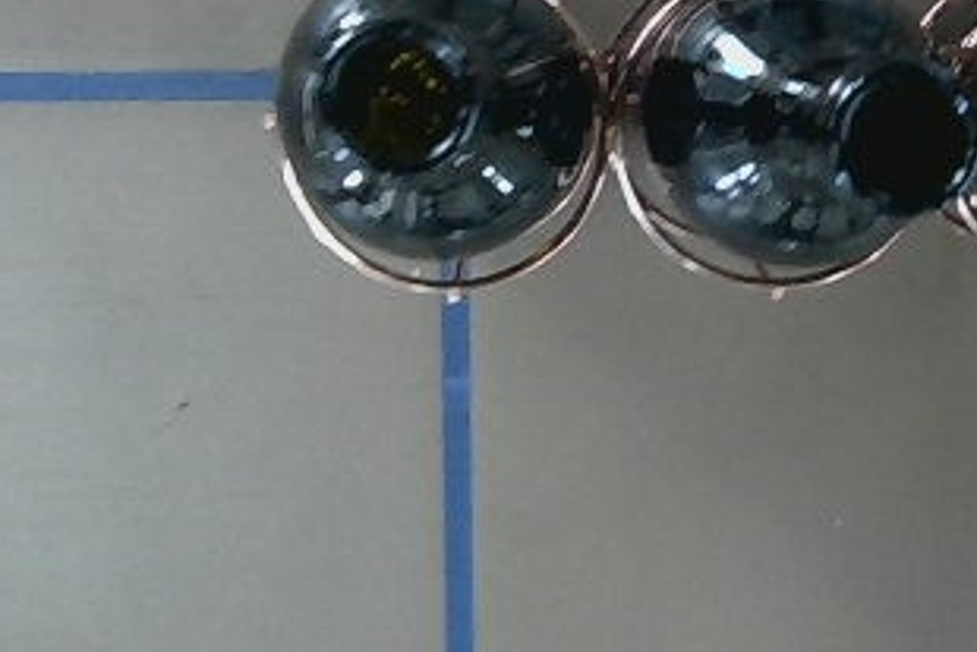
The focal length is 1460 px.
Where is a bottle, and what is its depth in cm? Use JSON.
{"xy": [439, 99], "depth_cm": 23.4}
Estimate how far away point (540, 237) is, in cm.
49.3
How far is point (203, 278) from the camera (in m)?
0.489
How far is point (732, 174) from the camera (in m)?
0.313
